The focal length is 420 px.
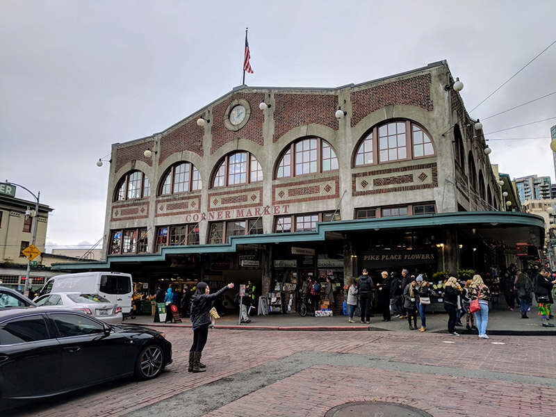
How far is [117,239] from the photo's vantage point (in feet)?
89.7

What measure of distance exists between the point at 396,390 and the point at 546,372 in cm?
301

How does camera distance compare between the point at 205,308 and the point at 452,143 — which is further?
the point at 452,143

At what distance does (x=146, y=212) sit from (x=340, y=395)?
72.5ft

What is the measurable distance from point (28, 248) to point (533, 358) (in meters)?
22.3

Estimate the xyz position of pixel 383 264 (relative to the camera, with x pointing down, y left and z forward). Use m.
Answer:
(2.41, -4.53, 18.05)

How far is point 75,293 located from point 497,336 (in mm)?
13589

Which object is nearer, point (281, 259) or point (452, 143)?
point (452, 143)

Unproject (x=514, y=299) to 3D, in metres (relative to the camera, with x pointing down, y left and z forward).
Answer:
(4.26, -11.03, 19.56)

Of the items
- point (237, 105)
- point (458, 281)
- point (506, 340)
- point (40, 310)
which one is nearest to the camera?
point (40, 310)

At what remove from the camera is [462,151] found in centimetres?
1961

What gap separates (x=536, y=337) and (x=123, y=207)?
77.3ft

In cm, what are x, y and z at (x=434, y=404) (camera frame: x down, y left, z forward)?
(262, -209, 561)

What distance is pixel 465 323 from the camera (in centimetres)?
1352

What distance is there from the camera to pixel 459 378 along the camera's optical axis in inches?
273

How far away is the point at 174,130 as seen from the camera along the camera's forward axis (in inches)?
1022

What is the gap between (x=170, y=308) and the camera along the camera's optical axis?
18391 millimetres

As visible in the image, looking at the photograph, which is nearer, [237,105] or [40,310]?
[40,310]

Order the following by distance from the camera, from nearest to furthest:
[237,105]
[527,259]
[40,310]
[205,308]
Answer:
[40,310] → [205,308] → [237,105] → [527,259]

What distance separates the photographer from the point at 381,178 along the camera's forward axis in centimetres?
1828

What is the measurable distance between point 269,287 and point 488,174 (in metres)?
20.0

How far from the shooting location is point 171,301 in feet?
61.5

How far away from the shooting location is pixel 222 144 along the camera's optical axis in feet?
77.3
